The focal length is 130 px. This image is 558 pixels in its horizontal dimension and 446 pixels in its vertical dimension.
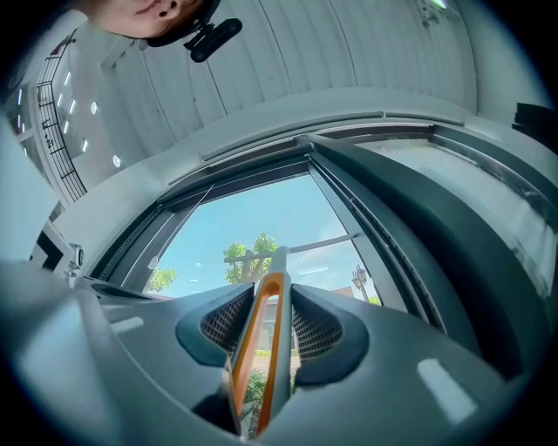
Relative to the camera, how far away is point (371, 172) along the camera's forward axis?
17.8 centimetres

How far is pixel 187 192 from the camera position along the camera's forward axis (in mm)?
539

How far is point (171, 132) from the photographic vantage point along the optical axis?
3.750 ft

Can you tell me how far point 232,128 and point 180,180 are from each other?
0.71m

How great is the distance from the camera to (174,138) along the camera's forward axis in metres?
1.19

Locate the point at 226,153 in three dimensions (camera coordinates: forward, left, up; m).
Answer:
(1.091, 0.460, 0.607)

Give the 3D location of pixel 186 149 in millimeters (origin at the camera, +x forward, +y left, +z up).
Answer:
(896, 756, 590)

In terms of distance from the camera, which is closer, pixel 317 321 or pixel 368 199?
pixel 317 321

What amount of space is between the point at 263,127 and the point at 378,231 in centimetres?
122.6

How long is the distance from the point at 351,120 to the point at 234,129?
3.490 feet

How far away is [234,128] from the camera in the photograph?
1.04m

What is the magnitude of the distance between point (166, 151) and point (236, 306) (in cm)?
110.5

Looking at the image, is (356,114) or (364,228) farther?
(356,114)

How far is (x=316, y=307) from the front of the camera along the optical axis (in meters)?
0.07

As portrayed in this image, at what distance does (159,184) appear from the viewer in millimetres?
629

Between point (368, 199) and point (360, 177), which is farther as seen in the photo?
point (360, 177)

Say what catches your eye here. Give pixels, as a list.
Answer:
- squeegee (266, 348)

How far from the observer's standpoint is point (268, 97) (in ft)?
3.39
